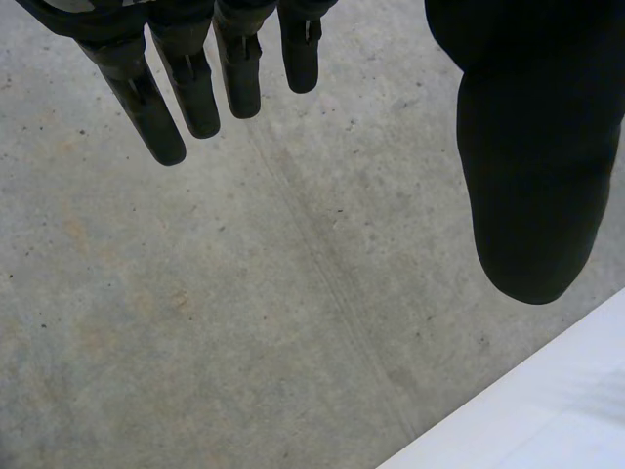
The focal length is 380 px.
Operator: How far does the camera sit from pixel (320, 309)?
Robot: 0.685m
Operator: Pixel (58, 76): less than 0.3m from camera?
Robot: no
Operator: Tell me the distance from the viewpoint to pixel (369, 419).
Robot: 0.670m
Operator: i need the depth for pixel (359, 171)
Robot: 0.747m
Operator: Pixel (331, 308) and pixel (369, 419): distance?
Robot: 0.205m
